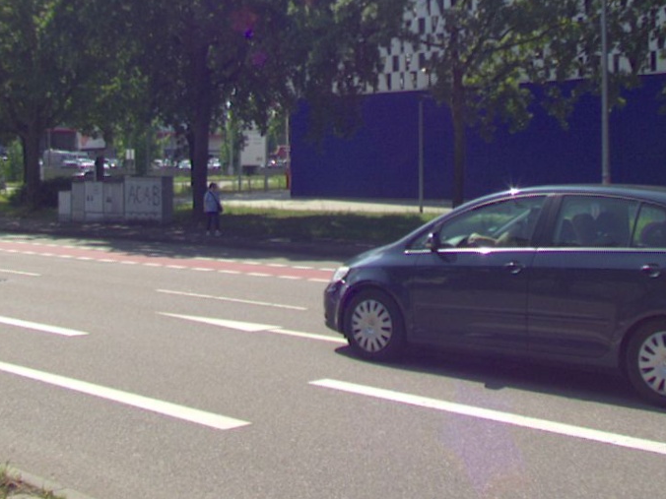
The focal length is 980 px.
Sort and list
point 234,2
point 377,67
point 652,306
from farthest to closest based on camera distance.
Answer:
point 377,67, point 234,2, point 652,306

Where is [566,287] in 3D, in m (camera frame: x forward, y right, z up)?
(7.45, 1.71, -0.26)

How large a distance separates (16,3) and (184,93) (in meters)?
6.80

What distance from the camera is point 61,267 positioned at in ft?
59.8

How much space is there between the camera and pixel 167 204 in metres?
32.4

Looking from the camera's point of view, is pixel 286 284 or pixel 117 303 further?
pixel 286 284

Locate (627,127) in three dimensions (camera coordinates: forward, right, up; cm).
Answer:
(3715, 1095, 448)

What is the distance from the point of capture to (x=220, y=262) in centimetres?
2072

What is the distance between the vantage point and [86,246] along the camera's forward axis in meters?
25.2

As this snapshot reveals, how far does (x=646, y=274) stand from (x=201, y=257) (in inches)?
621

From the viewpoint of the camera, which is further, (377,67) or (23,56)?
(23,56)

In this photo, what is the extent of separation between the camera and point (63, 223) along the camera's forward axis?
3552 centimetres

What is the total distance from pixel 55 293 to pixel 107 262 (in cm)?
645

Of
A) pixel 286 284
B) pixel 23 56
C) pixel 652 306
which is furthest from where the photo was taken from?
pixel 23 56

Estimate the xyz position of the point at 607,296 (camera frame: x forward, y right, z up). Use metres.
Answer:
(7.25, 1.96, -0.32)

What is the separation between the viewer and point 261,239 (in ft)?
90.4

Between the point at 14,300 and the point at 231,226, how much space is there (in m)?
18.6

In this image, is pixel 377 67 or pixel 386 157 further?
pixel 386 157

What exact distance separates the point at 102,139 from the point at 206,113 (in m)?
33.6

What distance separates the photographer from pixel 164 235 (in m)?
29.3

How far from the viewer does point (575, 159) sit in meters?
38.5

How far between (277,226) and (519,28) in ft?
36.6

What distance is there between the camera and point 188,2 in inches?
1040
